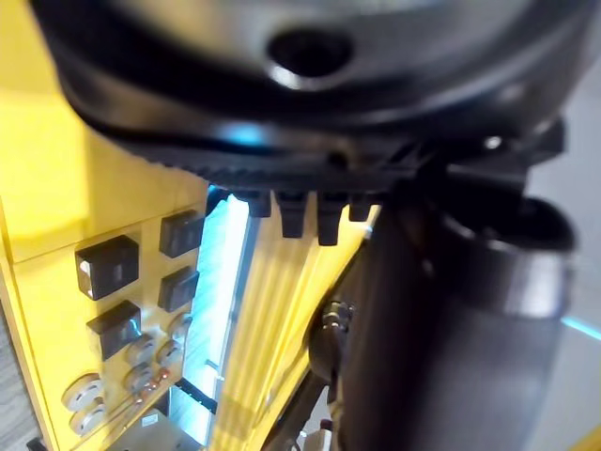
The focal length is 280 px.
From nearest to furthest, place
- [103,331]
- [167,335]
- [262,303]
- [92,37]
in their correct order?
1. [92,37]
2. [262,303]
3. [103,331]
4. [167,335]

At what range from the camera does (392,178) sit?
6.0 centimetres

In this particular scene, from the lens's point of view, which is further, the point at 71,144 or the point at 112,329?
the point at 112,329

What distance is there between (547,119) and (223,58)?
5.6cm

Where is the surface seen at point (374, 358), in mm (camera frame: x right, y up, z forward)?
(14, -26, 63)

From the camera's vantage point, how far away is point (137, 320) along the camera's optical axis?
2.717ft

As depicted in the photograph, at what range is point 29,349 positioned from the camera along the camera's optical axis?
623 mm

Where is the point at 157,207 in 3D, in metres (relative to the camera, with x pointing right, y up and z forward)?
(-0.424, 0.093, 0.766)

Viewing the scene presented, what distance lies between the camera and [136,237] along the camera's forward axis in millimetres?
741

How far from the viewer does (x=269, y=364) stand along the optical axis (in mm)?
273

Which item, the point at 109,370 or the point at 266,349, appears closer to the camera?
the point at 266,349

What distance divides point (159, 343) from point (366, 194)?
1089 mm

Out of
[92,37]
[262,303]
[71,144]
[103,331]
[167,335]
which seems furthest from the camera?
[167,335]

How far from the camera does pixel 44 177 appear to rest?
0.52 m

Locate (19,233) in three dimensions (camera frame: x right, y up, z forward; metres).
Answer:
(-0.549, 0.015, 0.518)

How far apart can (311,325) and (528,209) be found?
325mm

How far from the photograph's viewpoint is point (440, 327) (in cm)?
4.8

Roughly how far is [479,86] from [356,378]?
65 mm

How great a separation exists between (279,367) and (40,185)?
56.9 centimetres

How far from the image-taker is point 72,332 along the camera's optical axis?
706 millimetres

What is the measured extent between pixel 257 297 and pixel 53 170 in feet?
1.82

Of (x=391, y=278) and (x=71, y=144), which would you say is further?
(x=71, y=144)

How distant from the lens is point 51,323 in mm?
657
